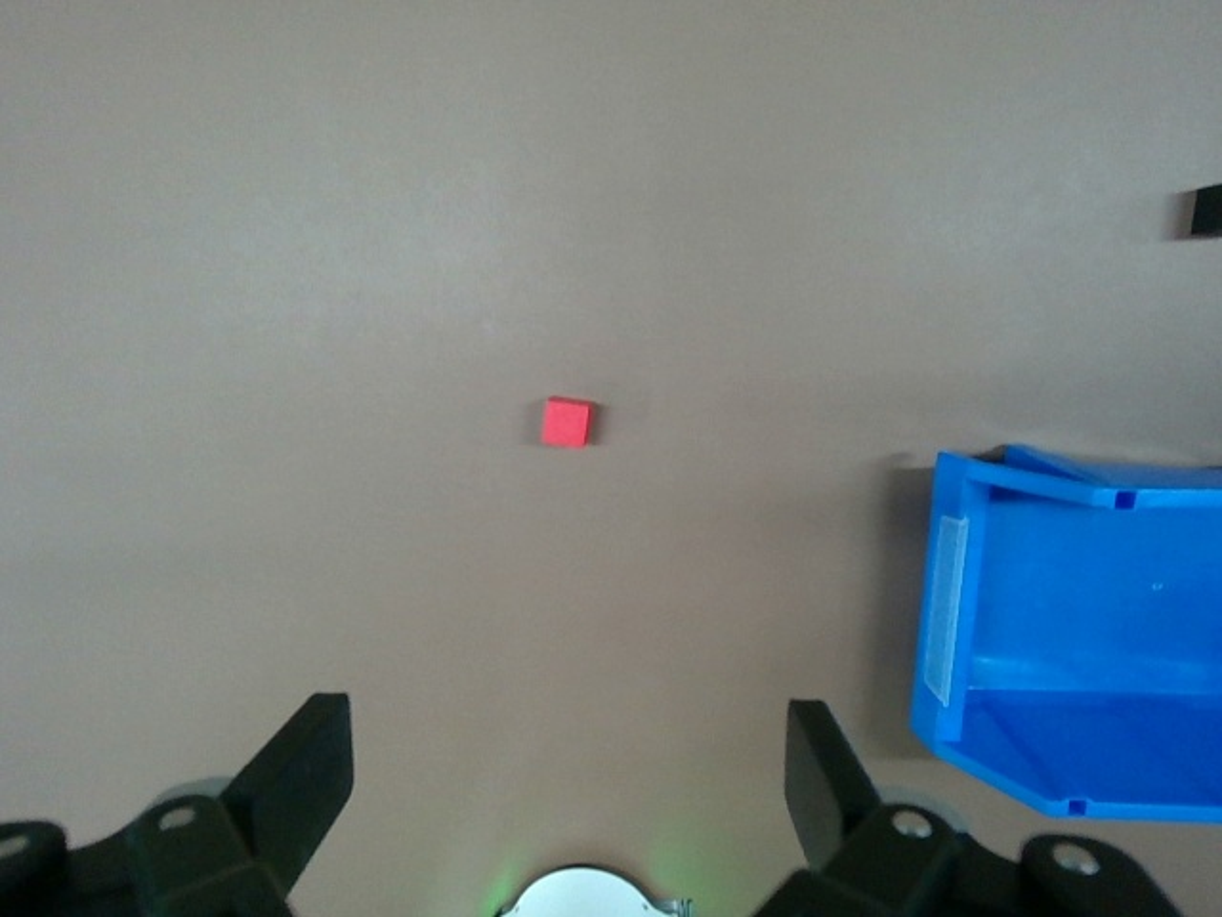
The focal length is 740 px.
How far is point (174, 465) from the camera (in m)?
0.662
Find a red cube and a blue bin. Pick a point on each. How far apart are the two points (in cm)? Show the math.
Red cube: at (566, 415), depth: about 60.5 cm
Blue bin: at (1066, 686), depth: about 65.7 cm
Gap across the image: about 50.4 cm
Depth gap = 65.7 - 60.5 = 5.2 cm
Distance = sqrt(gap across the image^2 + depth gap^2) = sqrt(50.4^2 + 5.2^2) = 50.7 cm
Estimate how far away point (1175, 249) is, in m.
0.582
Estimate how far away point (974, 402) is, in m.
0.613
